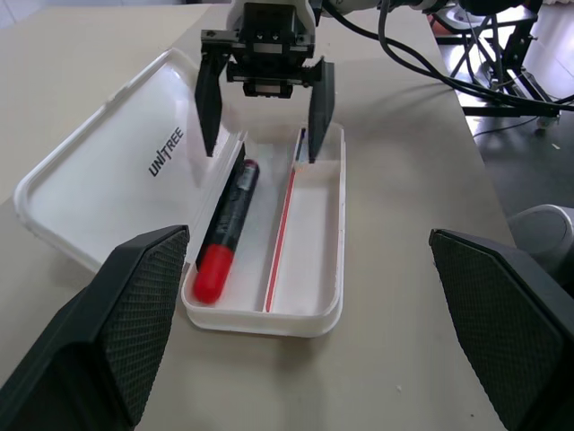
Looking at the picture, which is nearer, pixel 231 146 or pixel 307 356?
pixel 307 356

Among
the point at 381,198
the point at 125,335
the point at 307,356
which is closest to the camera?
the point at 125,335

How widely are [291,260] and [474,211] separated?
13.3 cm

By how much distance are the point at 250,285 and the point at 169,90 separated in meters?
0.16

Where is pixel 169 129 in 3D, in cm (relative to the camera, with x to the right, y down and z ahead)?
(-8.0, -6.1, 24.6)

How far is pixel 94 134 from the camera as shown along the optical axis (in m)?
0.20

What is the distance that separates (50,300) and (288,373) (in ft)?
0.50

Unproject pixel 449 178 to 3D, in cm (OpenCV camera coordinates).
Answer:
(12.6, -2.9, 26.9)

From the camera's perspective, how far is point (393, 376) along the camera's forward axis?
0.16 meters

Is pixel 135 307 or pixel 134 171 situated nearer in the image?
pixel 135 307

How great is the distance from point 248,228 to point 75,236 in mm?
105

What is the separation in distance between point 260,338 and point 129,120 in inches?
6.04

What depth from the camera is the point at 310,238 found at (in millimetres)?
228

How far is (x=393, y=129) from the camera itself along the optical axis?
325 millimetres

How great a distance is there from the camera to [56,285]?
22.1cm

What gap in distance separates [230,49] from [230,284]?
14.5cm

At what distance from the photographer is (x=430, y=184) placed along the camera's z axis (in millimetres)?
265

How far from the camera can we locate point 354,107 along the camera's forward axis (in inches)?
14.11

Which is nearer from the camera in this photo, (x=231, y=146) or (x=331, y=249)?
(x=331, y=249)

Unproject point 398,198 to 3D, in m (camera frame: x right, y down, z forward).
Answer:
(0.082, -0.013, 0.256)

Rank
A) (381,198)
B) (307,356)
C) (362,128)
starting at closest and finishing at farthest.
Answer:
(307,356)
(381,198)
(362,128)

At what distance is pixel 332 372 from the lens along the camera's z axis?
16.7 cm

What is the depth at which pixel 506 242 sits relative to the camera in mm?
219
